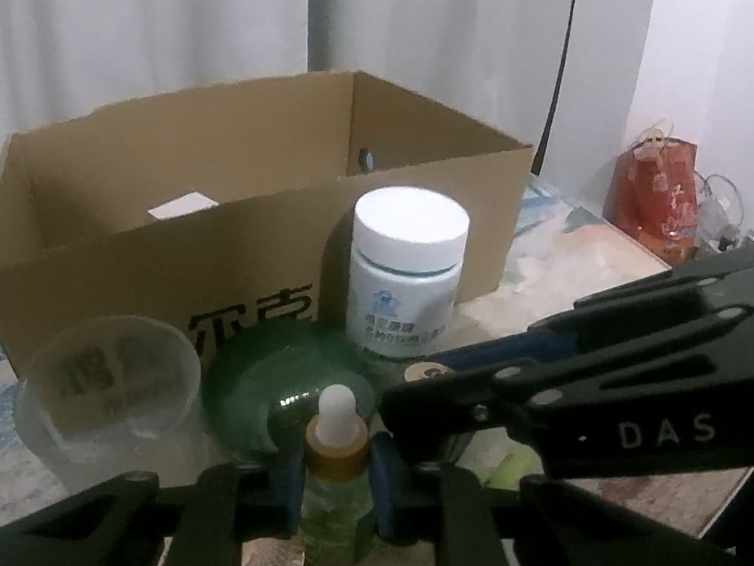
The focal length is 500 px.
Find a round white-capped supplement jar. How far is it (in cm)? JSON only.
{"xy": [407, 246], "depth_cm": 20.6}
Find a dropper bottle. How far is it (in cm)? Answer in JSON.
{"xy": [329, 469], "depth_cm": 14.0}
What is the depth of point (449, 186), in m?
0.270
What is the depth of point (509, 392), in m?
0.118
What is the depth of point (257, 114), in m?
0.416
